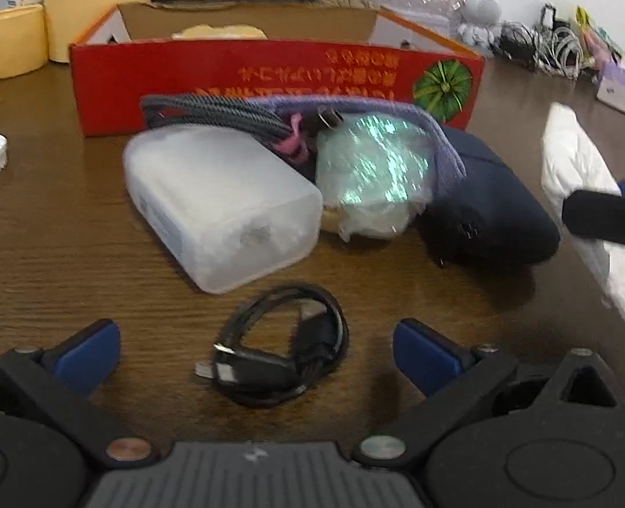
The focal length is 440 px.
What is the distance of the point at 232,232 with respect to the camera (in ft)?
0.538

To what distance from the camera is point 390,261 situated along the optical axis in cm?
21.2

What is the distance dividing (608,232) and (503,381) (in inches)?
3.16

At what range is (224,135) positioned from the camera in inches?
8.00

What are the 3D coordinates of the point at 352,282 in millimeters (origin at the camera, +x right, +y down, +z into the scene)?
(18, 13, 198)

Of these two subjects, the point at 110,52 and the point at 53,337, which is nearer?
the point at 53,337

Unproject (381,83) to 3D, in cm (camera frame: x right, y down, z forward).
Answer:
(5.5, -12.8, 31.2)

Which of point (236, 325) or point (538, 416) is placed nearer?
point (538, 416)

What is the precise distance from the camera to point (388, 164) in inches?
7.38

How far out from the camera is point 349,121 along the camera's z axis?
0.192 meters

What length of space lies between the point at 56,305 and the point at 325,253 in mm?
127

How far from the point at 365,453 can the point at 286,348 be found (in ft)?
0.333

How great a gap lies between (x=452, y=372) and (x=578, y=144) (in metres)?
0.128

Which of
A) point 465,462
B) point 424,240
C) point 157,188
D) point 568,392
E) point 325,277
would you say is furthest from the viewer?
point 424,240

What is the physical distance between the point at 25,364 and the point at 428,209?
19.2 cm

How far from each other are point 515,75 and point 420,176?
57.8 cm

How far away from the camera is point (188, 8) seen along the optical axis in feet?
1.379

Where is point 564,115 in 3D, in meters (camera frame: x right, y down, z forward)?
(0.122, -0.061, 0.174)

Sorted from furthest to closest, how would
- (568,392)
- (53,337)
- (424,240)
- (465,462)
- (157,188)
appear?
1. (424,240)
2. (157,188)
3. (53,337)
4. (568,392)
5. (465,462)

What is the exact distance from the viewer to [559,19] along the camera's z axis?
0.728m

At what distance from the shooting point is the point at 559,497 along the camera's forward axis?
47 mm

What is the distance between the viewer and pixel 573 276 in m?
0.222

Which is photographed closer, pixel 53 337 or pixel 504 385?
pixel 504 385
